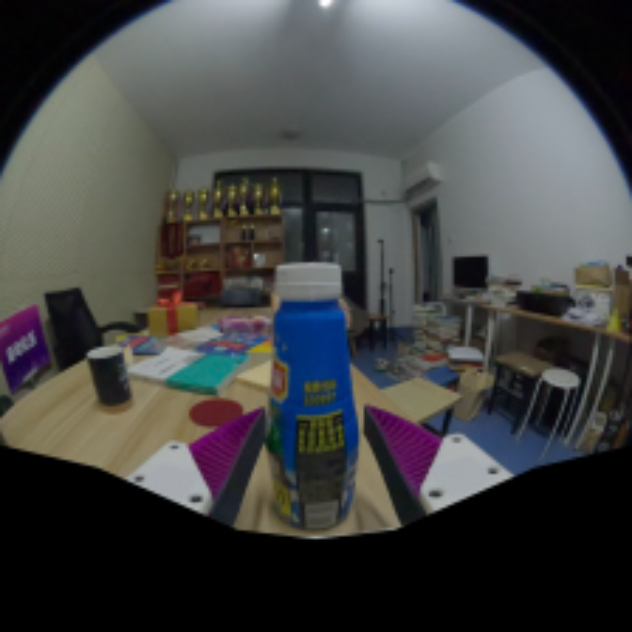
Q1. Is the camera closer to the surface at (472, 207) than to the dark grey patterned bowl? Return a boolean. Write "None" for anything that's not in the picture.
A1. None

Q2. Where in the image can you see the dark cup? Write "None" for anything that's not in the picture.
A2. (111, 373)

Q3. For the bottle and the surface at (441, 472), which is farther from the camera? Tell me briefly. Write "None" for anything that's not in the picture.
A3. Looks like the bottle.

